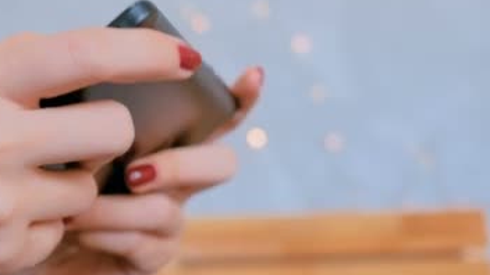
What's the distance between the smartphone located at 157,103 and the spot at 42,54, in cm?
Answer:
approximately 9.8cm
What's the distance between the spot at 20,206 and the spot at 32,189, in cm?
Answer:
approximately 0.8cm
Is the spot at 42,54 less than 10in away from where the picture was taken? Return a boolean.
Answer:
false
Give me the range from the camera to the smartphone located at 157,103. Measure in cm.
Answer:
approximately 48.7cm
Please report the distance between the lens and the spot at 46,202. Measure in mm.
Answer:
approximately 417mm
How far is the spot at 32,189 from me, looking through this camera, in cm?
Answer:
approximately 41.1cm
